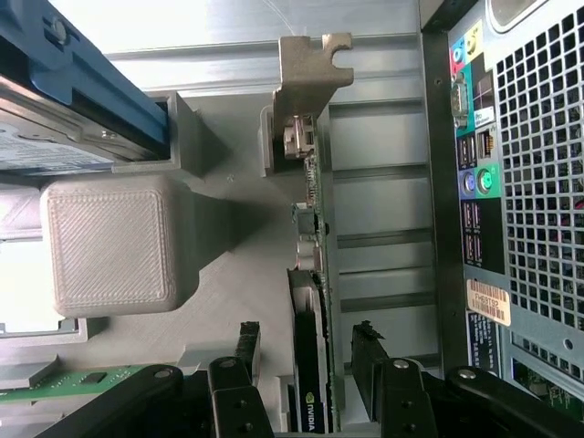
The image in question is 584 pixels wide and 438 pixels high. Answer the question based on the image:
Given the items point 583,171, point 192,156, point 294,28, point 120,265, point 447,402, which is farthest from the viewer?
point 294,28

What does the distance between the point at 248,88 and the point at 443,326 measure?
0.182 m

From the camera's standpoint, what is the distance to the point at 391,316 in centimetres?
22.3

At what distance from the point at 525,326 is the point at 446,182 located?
3.29 inches

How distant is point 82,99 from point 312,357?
0.379 ft

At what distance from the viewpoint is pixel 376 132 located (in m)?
0.219

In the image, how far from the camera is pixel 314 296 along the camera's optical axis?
0.458 feet

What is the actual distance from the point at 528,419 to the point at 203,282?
6.75 inches

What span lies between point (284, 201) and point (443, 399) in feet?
0.462

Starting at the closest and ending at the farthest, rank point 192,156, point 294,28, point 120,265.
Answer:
point 120,265
point 192,156
point 294,28

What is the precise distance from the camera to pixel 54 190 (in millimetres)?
72

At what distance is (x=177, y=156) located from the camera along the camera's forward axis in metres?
0.172

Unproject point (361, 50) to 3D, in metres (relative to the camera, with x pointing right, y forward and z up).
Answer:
(0.043, 0.217, 0.105)

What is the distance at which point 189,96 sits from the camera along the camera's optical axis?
0.215 m

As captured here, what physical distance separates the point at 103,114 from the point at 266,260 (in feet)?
0.414

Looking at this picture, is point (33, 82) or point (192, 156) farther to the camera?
point (192, 156)

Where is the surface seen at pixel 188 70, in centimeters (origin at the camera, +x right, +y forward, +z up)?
(-6.2, 21.4, 9.1)

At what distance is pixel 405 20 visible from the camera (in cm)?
21.7

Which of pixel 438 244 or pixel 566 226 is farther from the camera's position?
pixel 438 244

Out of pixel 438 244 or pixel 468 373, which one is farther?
pixel 438 244

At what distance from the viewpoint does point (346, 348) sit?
8.75 inches

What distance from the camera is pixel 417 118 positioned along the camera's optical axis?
0.719 ft

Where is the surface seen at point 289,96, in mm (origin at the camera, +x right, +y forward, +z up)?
(0, 102, 36)
